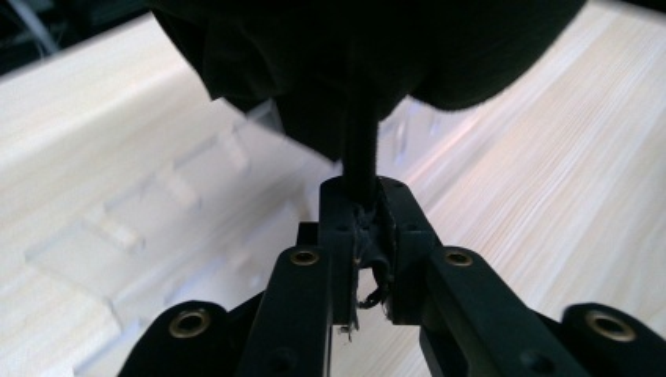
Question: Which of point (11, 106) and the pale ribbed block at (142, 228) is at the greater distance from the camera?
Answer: point (11, 106)

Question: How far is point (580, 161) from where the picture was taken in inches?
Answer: 10.3

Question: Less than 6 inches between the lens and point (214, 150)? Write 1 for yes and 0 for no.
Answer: 0

